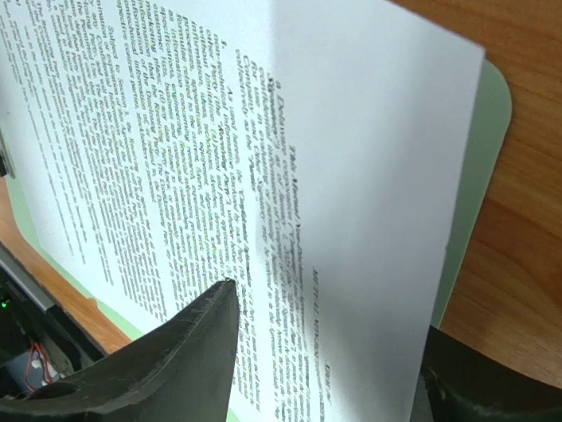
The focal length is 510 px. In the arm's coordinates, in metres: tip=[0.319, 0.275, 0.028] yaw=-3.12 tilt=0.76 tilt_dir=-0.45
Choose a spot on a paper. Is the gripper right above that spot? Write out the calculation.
Paper: pixel (233, 103)
Spot straight below the gripper: (334, 270)
Gap right in the image: about -0.039 m
Gap up in the image: about 0.046 m
Image right, in the arm's axes = (cos(yaw), sin(yaw)) = (cos(-3.12), sin(-3.12)) = (-1.000, -0.022)
Image up, in the arm's axes = (-sin(yaw), cos(yaw)) = (0.022, -1.000)
Move = gap right * image right + gap up * image up = -0.039 * (-1.000, -0.022) + 0.046 * (0.022, -1.000) = (0.040, -0.045) m
Target = tip + move = (0.319, 0.275) + (0.040, -0.045) = (0.359, 0.230) m
Distance to move = sqrt(0.040^2 + (-0.045)^2) = 0.060 m
Lined up (within 0.02 m)? 0.060 >= 0.02, so no
